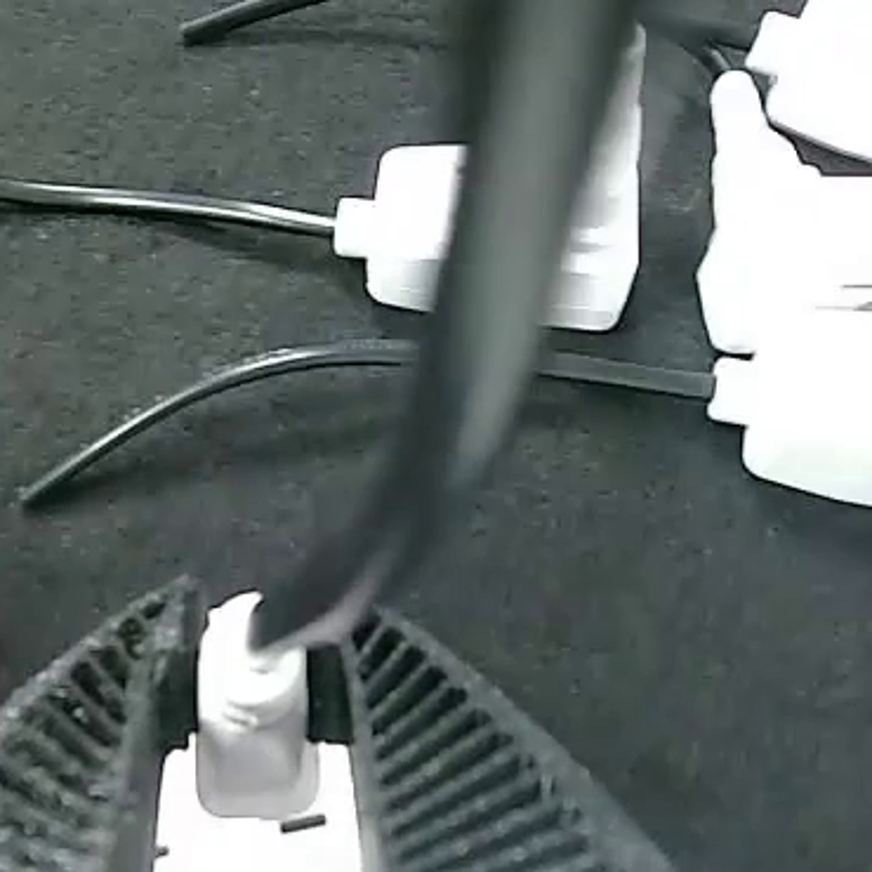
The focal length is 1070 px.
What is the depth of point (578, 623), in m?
0.177
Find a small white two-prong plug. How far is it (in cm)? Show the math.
Location: (253, 750)
Endpoints: (196, 713), (308, 701)
Apparent span = √((308 − 196)² + (713 − 701)²) = 113 px
True span ≈ 1.2 cm
Depth = focal length × true span / apparent span = 1070 × 1.2 / 113 = 11.4 cm
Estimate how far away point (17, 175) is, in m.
0.225
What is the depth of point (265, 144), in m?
0.228
